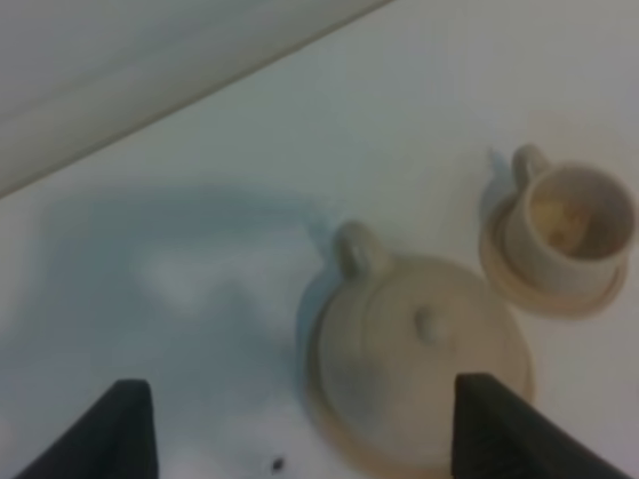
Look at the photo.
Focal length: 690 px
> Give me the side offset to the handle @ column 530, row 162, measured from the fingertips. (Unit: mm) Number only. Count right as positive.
132
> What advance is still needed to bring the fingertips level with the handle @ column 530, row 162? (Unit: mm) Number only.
252
